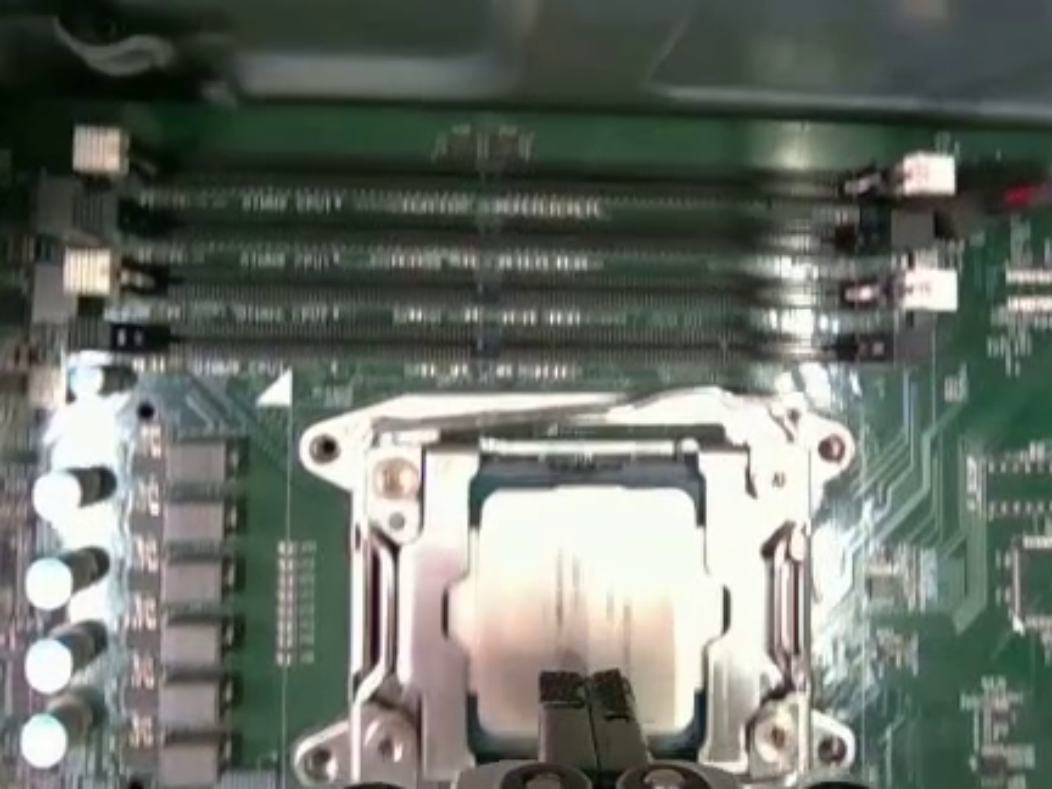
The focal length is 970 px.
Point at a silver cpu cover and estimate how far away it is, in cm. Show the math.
Location: (583, 532)
Edge pixels: (352, 596), (808, 586)
Size in pixels = sqrt((808 - 352)^2 + (596 - 586)^2) = 456 px
Physical size ≈ 8.2 cm
Depth = focal length * physical size / size in pixels = 970 * 8.2 / 456 = 17.4 cm
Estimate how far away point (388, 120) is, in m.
0.179
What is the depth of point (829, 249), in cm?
18.3
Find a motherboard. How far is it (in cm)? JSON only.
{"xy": [215, 446], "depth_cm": 16.6}
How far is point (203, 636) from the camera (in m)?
0.164
